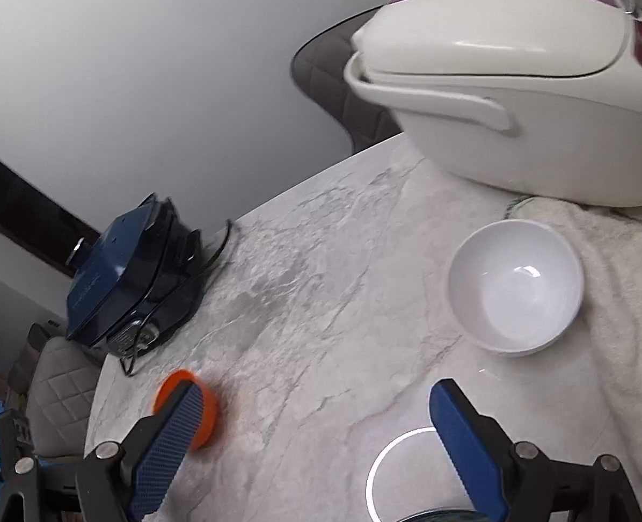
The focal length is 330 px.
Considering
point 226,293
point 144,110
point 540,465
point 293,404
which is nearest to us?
point 540,465

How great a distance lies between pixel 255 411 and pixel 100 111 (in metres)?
0.975

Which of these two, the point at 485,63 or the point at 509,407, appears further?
the point at 509,407

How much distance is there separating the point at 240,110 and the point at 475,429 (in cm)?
89.7

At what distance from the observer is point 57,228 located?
6.815 ft

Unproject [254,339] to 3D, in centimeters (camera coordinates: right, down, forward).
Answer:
(-8.4, 9.9, 40.1)

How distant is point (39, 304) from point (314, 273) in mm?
2167

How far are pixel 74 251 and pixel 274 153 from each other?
60.6cm

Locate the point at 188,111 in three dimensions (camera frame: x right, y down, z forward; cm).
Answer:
(-36.6, -42.7, 79.9)

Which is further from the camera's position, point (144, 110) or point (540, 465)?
point (144, 110)

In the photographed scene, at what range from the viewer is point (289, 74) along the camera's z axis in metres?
0.727

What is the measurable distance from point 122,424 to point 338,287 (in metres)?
0.510

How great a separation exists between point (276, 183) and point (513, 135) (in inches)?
33.18

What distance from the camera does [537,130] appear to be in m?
0.188

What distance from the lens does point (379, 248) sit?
363mm

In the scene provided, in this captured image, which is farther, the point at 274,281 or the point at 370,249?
the point at 274,281

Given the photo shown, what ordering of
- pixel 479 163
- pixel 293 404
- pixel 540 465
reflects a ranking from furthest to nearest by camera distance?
pixel 293 404, pixel 479 163, pixel 540 465

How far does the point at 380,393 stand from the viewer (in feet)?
0.889

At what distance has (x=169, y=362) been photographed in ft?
1.611

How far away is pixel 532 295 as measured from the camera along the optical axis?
236 mm

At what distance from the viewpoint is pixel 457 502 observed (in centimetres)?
18.0

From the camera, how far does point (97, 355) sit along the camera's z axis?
44.17 inches

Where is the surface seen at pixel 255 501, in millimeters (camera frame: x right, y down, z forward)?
(-68, 248, 270)
